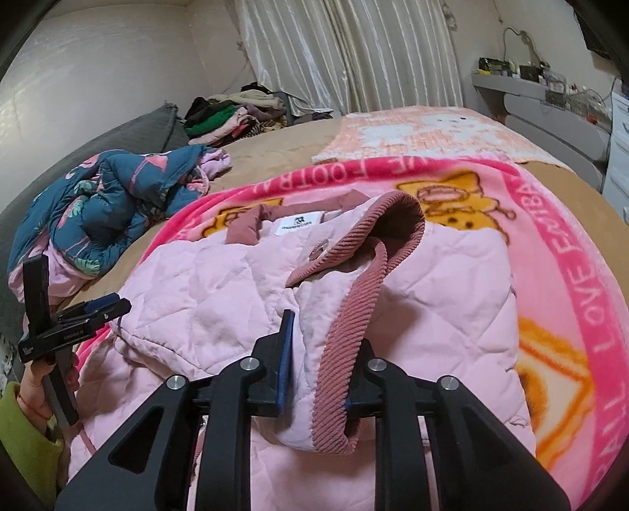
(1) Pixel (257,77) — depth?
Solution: about 1998 mm
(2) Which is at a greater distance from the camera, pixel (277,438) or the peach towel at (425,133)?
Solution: the peach towel at (425,133)
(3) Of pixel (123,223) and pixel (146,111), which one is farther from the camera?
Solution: pixel (146,111)
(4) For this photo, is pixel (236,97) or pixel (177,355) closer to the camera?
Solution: pixel (177,355)
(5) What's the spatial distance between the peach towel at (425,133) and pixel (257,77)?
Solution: about 2212 mm
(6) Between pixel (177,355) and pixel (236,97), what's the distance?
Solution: about 2361 mm
